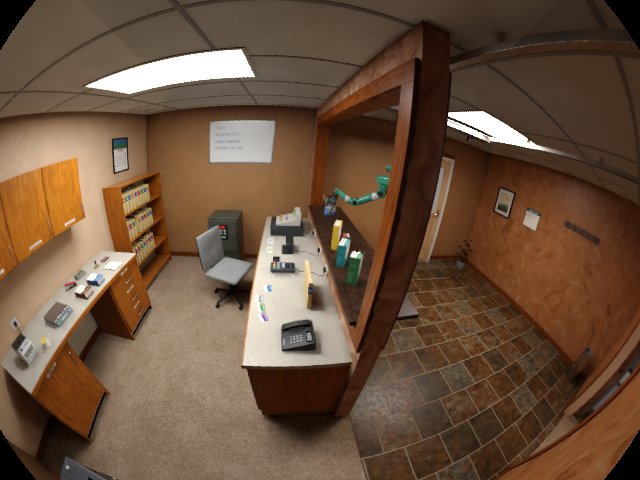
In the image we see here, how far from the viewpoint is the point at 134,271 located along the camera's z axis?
184.6cm

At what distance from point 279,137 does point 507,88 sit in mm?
2804

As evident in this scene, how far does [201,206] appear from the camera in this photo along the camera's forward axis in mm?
3148

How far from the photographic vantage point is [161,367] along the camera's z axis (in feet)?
5.04

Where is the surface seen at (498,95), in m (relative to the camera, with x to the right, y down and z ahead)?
(1.053, -0.853, 0.824)

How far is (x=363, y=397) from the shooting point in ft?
5.32

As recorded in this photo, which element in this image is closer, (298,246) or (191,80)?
(191,80)

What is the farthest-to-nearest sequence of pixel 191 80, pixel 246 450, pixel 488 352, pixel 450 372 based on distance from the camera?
pixel 488 352 > pixel 450 372 > pixel 191 80 > pixel 246 450

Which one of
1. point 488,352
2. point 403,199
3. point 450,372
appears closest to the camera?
point 403,199

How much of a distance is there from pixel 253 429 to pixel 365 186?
340.5 cm

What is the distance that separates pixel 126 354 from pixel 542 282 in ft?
18.60

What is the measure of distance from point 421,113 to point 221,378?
2.31 m

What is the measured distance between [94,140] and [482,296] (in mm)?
5995

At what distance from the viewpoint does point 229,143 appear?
282.1 cm

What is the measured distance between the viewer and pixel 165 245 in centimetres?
312.9

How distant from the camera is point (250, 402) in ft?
4.83

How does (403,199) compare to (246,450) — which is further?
(246,450)

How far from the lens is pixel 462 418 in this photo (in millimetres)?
1293

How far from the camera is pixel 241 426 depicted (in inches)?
49.17

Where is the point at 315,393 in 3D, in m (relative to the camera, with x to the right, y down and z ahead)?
(-0.031, 1.046, 1.281)

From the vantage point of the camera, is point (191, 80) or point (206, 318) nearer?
point (191, 80)

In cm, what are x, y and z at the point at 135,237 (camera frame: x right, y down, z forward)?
(-235.8, -3.2, 218.6)

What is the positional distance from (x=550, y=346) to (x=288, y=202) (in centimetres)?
483.1
